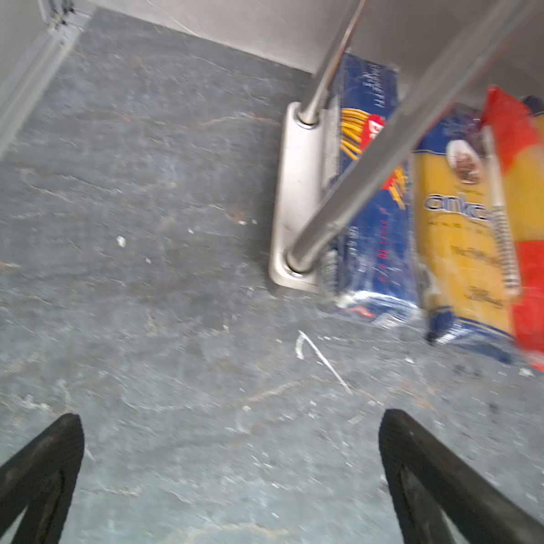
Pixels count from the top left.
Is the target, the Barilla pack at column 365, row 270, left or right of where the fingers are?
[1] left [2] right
2
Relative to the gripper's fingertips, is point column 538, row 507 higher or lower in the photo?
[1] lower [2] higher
1
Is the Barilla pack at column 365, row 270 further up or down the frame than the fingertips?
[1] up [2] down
1
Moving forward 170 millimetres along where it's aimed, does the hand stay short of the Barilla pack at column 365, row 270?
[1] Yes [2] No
2
